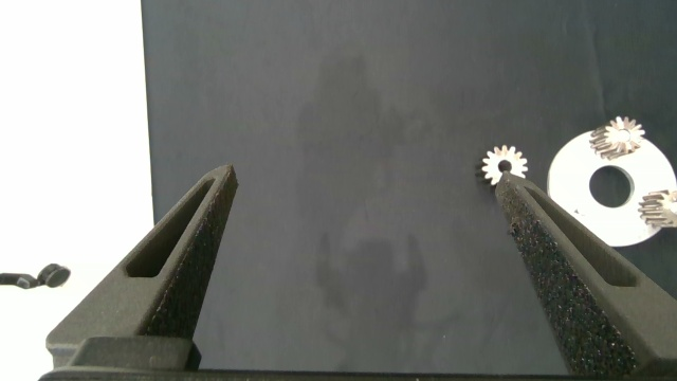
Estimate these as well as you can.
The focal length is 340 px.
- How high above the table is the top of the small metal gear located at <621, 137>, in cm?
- 4.1 cm.
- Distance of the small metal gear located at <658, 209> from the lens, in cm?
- 37.8 cm.
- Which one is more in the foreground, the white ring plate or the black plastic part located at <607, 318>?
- The black plastic part.
